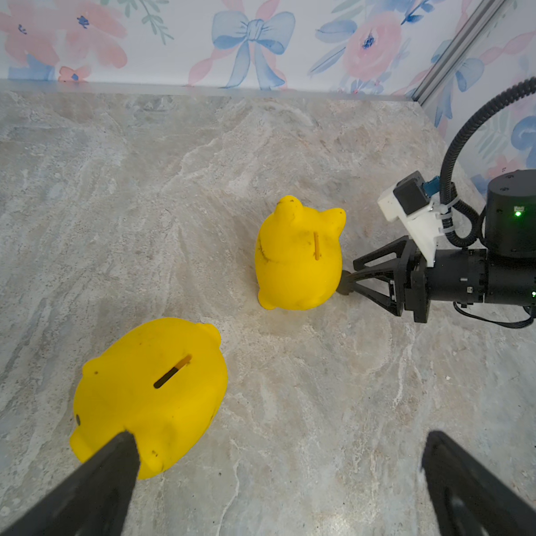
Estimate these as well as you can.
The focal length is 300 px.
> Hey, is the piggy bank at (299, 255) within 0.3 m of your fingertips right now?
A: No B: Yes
B
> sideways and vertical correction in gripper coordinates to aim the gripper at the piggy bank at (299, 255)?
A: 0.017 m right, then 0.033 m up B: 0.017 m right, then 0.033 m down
B
